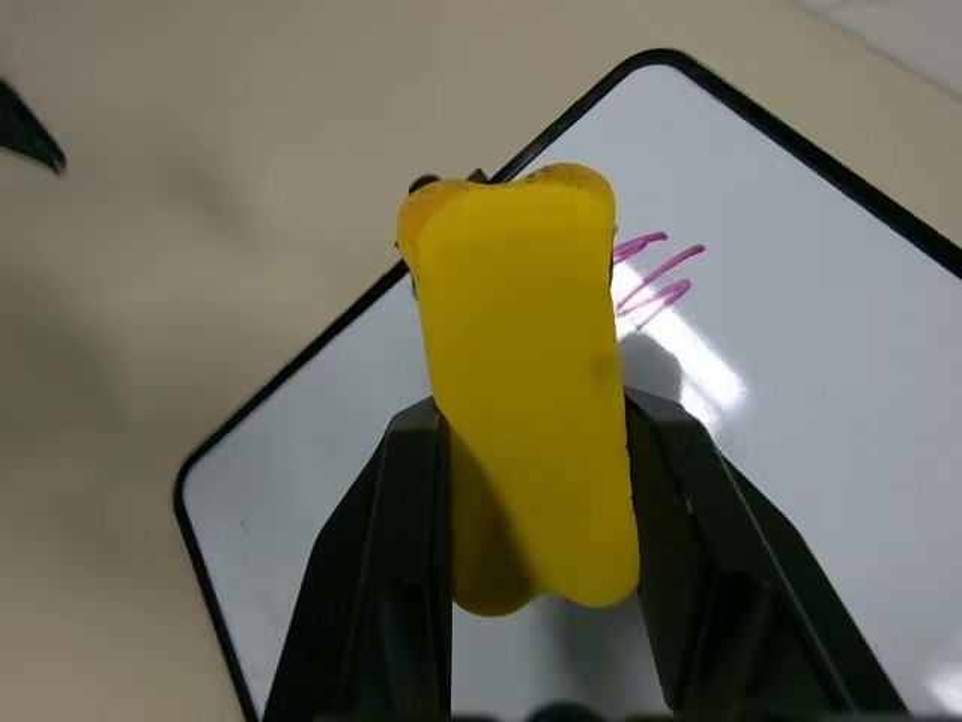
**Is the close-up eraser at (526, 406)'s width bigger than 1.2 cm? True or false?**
True

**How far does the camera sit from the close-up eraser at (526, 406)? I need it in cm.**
8.4 cm

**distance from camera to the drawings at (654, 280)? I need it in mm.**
144 mm

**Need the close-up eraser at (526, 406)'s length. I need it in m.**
0.060 m

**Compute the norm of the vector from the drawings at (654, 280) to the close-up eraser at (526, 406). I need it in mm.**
75 mm

